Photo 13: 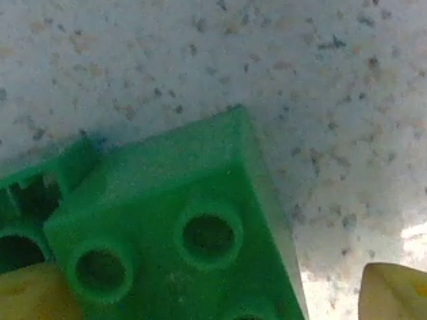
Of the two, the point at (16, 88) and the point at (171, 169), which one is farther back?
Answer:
The point at (16, 88)
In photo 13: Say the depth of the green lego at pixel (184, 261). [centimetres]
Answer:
7.9 centimeters
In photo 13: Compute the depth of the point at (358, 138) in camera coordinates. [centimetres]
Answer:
11.0 centimeters
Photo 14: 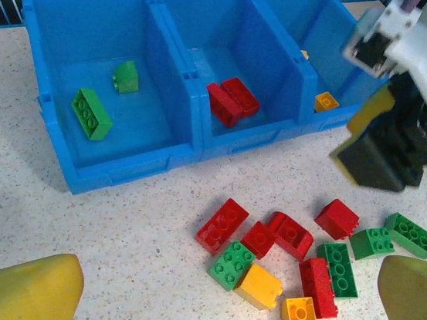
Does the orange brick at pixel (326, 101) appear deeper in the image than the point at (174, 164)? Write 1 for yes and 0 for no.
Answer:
1
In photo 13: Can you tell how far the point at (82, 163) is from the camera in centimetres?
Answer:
10.3 centimeters
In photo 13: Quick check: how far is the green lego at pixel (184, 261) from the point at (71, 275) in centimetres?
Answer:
1.7 centimeters
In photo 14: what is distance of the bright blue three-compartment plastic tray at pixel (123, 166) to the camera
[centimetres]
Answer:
33.3 centimeters
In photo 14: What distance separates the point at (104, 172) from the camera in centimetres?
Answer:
32.6 centimeters
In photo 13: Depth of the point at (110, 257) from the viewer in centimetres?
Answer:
8.1 centimeters
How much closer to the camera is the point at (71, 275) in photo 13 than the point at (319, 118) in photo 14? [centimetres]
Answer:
34.4 centimeters
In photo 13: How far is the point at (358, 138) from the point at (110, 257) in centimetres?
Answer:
5.8 centimeters
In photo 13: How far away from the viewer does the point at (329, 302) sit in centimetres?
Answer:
12.1 centimeters
